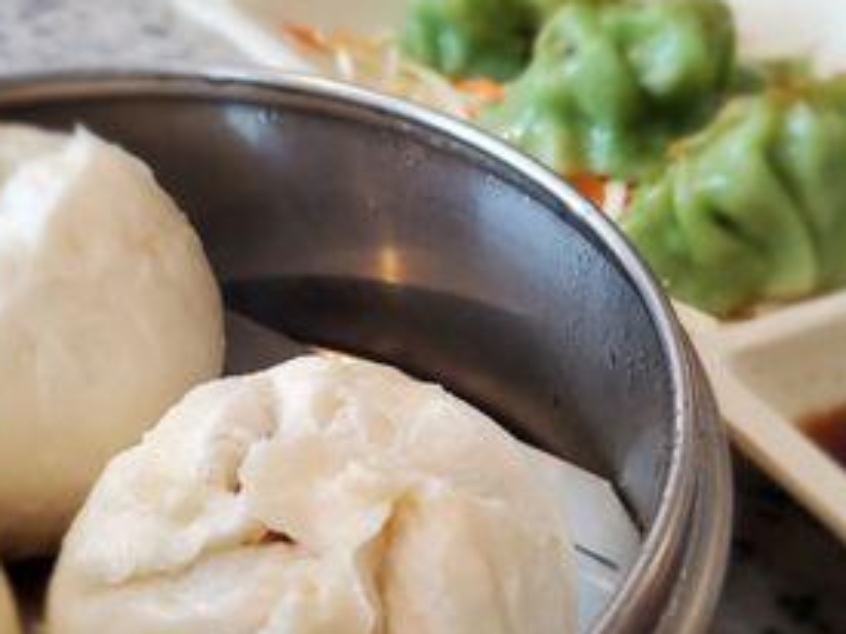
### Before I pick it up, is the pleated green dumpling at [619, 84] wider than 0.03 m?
Yep

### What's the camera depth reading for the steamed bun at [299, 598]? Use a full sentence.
The steamed bun at [299, 598] has a depth from the camera of 0.321 m.

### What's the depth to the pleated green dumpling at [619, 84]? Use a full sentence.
From the viewpoint of this photo, the pleated green dumpling at [619, 84] is 0.472 m away.

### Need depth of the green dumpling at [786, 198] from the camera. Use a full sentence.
The green dumpling at [786, 198] is at a depth of 0.437 m.

